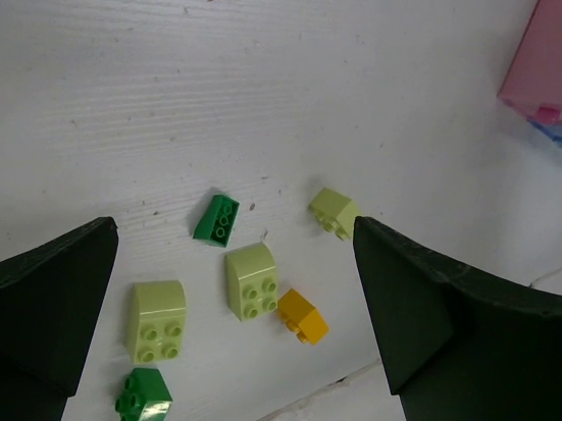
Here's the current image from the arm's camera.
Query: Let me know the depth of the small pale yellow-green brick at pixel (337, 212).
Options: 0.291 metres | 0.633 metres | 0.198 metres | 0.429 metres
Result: 0.291 metres
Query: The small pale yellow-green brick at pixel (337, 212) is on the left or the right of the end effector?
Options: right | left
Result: right
